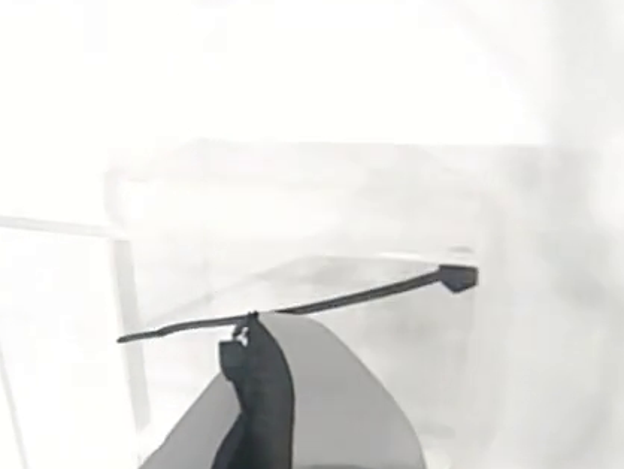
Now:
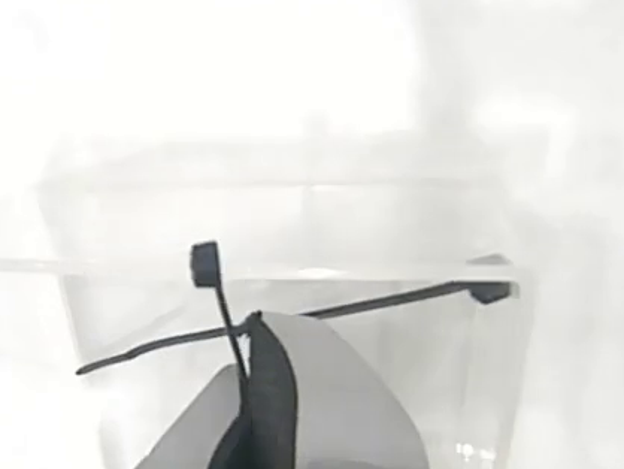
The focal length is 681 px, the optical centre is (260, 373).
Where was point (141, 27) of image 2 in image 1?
[179, 17]
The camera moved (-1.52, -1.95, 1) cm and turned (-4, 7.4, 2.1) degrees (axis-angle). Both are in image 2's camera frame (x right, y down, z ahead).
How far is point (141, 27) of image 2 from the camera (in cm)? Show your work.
In image 1: (179, 17)
Lens distortion: small
Corrected for the turn = (179, 17) rotated by (4, -7.4, -2.1) degrees = (68, -51)
Shift in y = -51 - 27 = -78 px
Pixels from centre = -51 - 373 = -424 px
Depth = (focal length * move down - pixels from centre * move ahead) / shift = (681 * (-1.95) - (-424) * 1) / (-78) = (-1327.95 - (-424)) / (-78) = -903.95 / (-78) = 11.6 cm
